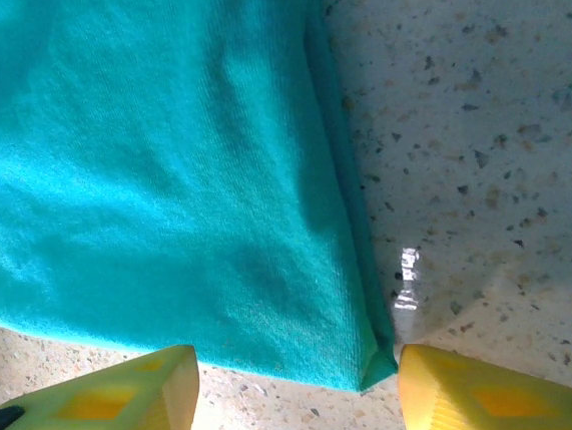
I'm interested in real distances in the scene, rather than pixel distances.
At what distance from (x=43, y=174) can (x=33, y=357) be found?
0.127m

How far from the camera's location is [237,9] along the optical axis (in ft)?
0.241

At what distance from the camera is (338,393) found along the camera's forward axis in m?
0.113

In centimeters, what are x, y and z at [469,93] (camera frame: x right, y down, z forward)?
(3.5, -2.3, 7.4)

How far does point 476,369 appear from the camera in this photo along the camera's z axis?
0.246 ft

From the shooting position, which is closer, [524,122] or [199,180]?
[524,122]

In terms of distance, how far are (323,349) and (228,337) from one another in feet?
0.094

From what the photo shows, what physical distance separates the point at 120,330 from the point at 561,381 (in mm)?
124

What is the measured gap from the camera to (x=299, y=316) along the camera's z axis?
3.89 inches

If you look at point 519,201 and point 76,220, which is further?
point 76,220

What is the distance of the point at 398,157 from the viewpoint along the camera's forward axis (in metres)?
0.084

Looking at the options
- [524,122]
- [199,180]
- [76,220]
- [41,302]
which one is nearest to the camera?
[524,122]

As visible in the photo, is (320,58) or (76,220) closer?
(320,58)

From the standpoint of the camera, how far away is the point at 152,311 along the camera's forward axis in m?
0.123

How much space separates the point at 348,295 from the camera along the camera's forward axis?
0.091 meters

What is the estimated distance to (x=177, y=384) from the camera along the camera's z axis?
8.0cm

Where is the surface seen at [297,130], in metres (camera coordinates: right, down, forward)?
(0.002, -0.017, 0.080)

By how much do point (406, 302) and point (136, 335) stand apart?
0.086m

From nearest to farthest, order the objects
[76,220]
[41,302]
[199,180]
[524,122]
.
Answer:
[524,122]
[199,180]
[76,220]
[41,302]

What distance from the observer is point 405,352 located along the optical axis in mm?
87

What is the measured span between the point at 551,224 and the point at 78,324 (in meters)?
0.146

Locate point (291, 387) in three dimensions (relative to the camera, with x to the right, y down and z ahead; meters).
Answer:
(0.002, 0.054, 0.121)

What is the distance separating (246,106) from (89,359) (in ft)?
0.485
